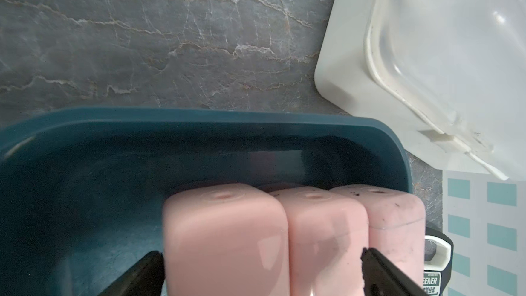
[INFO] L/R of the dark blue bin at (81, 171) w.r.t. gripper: left
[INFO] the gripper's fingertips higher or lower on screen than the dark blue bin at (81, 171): lower
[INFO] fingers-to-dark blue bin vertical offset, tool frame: up by 26 mm
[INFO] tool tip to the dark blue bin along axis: 37 mm
